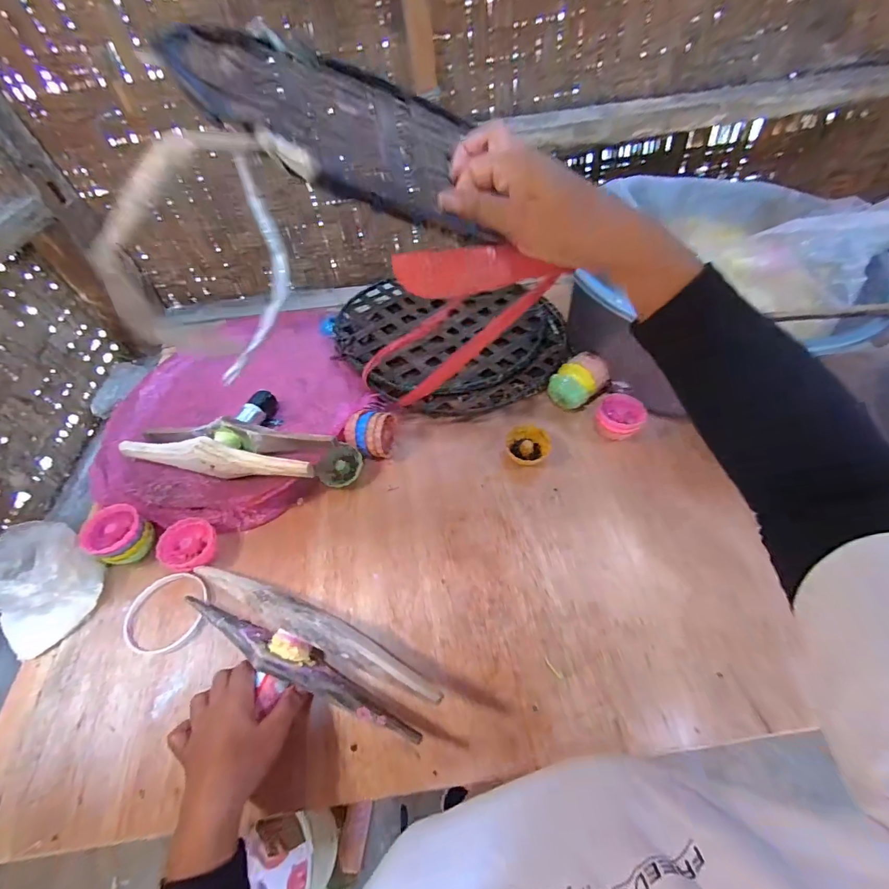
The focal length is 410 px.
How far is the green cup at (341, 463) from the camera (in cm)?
56.9
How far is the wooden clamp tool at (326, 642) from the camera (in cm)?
42.1
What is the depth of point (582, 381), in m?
0.587
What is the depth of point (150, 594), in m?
0.475
